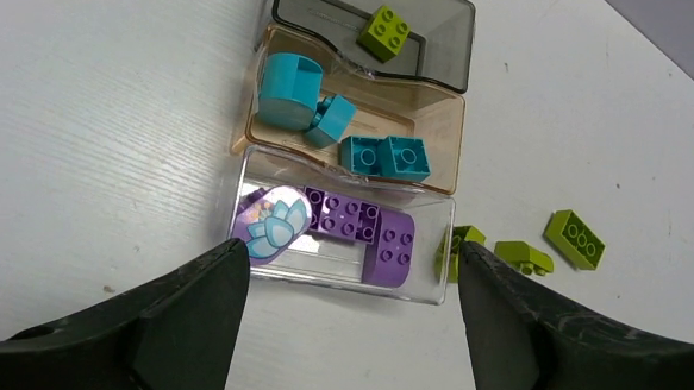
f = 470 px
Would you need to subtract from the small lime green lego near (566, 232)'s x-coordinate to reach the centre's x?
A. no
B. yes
B.
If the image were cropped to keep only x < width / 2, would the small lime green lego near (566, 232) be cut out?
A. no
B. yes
B.
